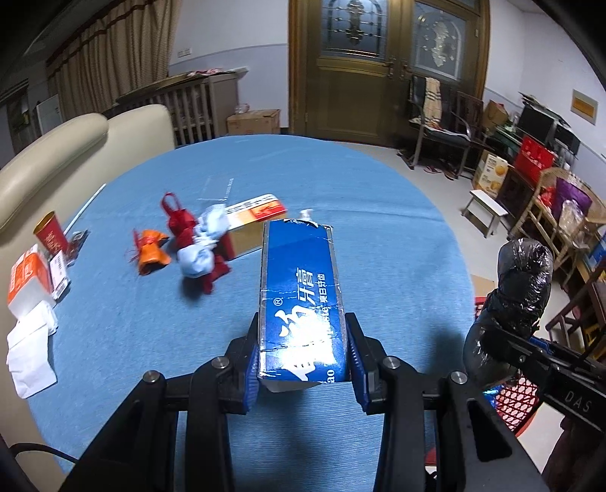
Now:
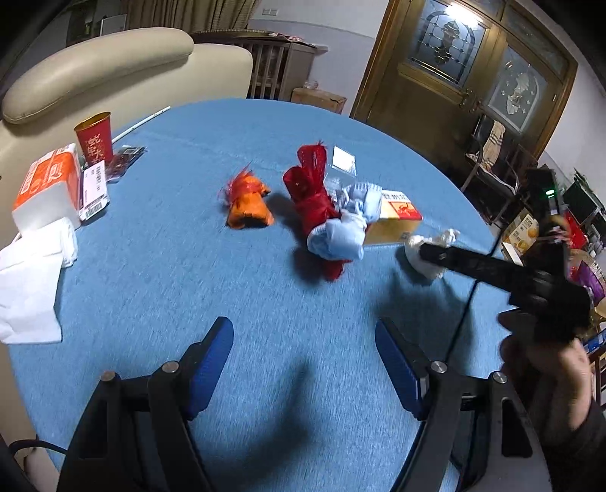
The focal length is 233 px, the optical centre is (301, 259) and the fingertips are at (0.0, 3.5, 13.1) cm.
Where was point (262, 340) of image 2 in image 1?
[161, 350]
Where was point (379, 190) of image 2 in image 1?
[223, 207]
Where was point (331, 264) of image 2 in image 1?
[200, 281]
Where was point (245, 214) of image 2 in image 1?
[144, 262]
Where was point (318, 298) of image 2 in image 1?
[200, 310]
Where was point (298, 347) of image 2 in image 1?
[184, 350]
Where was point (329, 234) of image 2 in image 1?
[179, 260]
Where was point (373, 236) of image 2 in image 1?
[242, 244]
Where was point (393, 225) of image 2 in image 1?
[256, 228]
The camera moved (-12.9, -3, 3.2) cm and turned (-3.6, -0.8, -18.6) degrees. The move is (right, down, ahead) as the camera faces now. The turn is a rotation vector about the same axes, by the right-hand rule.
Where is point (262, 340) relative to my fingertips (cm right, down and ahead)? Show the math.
Same point in image 1: (161, 350)
Lens distortion: too large to triangulate
Estimated depth ≈ 16.5 cm
Right of the camera ≈ -2.9 cm
Down from the camera ≈ 6.0 cm
Offset = (right, down, depth) - fingertips = (-2.9, 6.0, 16.5) - (0.0, 3.5, 13.1) = (-2.9, 2.5, 3.4) cm
Between the fingers? no
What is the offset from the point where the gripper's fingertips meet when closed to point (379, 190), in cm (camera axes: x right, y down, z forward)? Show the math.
Same point in image 1: (223, 207)
Lens distortion: too large to triangulate
Estimated depth ≈ 19.9 cm
Right of the camera ≈ 7.1 cm
Down from the camera ≈ -6.3 cm
Offset = (right, down, depth) - fingertips = (7.1, -6.3, 19.9) - (0.0, 3.5, 13.1) = (7.1, -9.8, 6.8) cm
Between the fingers? no
